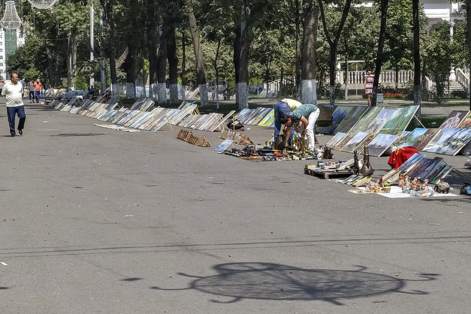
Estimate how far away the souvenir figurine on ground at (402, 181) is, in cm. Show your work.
Endpoints: (402, 174), (402, 189)
True size ≈ 25.5 cm
Size in the image = 189 − 174 = 15 px
Focal length ≈ 750 px
Distance from the camera = focal length × true size ÷ size in the image = 750 × 25.5 ÷ 15 = 1275.0 cm
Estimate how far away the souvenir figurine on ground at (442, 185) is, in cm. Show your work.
Endpoints: (434, 187), (450, 186)
True size ≈ 26.4 cm
Size in the image = √((450 − 434)² + (187 − 186)²) = 16 px
Distance from the camera = focal length × true size ÷ size in the image = 750 × 26.4 ÷ 16 = 1237.5 cm
